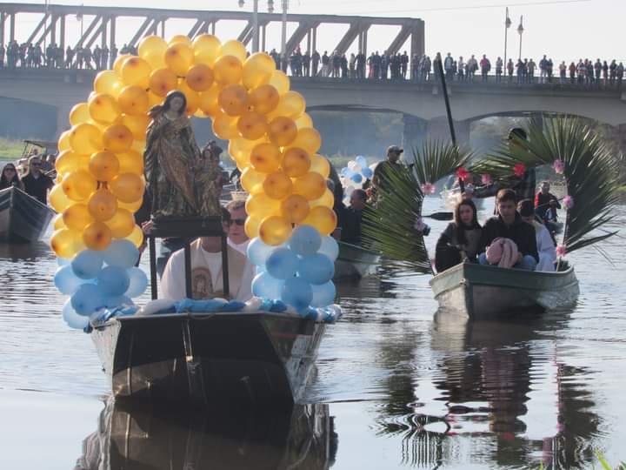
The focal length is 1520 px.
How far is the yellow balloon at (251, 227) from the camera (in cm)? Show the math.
Opposite edges: (250, 216), (250, 238)
Physical span ≈ 16.6 cm
Span in the image = 238 - 216 = 22 px
Depth = focal length × physical span / span in the image = 1520 × 16.6 / 22 = 1146.9 cm
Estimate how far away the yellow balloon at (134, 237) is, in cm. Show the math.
Opposite edges: (138, 225), (127, 239)
Physical span ≈ 14.4 cm
Span in the image = √((138 - 127)² + (239 - 225)²) = 18 px
Depth = focal length × physical span / span in the image = 1520 × 14.4 / 18 = 1216.0 cm
